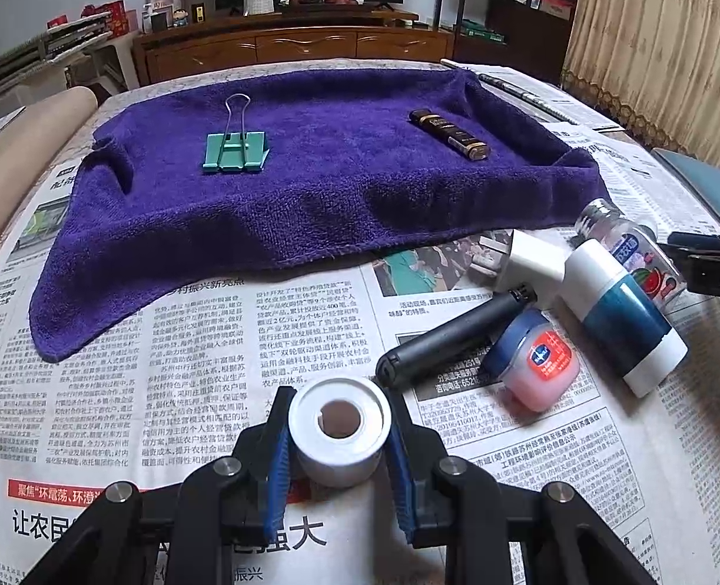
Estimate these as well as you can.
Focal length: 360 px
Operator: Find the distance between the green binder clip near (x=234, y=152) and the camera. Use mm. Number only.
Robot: 217
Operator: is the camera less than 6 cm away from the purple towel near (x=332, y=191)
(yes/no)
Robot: No.
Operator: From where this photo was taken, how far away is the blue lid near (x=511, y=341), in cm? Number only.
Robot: 12.8
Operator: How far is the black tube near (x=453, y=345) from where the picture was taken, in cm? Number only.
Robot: 13.0
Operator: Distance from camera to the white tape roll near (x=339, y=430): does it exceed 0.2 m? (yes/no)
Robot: No.
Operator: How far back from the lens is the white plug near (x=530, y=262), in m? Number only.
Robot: 0.150
